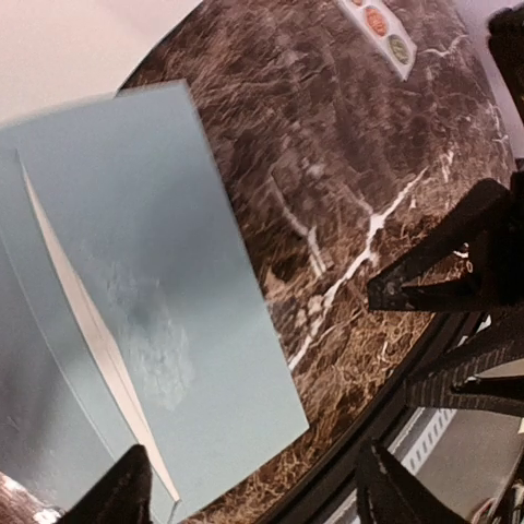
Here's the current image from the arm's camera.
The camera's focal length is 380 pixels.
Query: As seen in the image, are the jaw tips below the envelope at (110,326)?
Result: yep
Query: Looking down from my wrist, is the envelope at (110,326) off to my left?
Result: yep
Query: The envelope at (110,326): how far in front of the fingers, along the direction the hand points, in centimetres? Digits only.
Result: 7.1
